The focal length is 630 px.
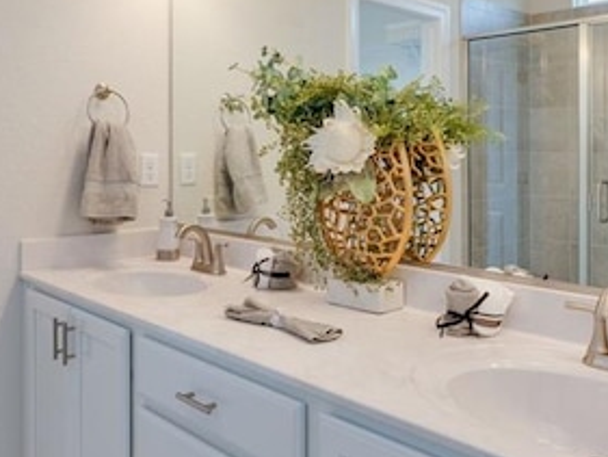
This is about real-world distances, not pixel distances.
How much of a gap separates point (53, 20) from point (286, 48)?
765mm

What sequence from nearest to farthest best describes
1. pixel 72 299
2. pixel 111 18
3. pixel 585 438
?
1. pixel 585 438
2. pixel 72 299
3. pixel 111 18

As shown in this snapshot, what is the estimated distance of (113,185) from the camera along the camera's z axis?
6.71 ft

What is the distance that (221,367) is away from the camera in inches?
50.0

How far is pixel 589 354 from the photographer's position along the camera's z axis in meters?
1.18

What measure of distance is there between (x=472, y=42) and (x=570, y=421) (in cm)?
83

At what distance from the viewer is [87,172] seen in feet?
6.69

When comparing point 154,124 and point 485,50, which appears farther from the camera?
point 154,124

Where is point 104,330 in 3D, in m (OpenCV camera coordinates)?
(-0.49, 0.24, 1.58)

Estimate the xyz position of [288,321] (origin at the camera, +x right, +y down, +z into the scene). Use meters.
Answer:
(-0.03, 0.19, 1.37)

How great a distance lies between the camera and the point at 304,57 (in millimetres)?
1887

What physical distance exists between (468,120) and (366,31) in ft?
1.41

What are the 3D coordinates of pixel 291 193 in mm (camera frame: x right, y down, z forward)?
(-36, -99, 1669)

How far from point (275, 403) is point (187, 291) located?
2.89 feet

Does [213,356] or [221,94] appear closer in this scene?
[213,356]

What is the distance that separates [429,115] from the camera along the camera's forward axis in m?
1.48

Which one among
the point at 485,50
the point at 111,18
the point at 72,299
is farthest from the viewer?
the point at 111,18

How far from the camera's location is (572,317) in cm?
131

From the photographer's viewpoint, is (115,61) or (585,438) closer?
(585,438)

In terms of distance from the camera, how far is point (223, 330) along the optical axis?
137 cm

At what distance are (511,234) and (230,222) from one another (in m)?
1.05

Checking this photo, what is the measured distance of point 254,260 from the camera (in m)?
2.04

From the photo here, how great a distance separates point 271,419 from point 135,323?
0.48 m
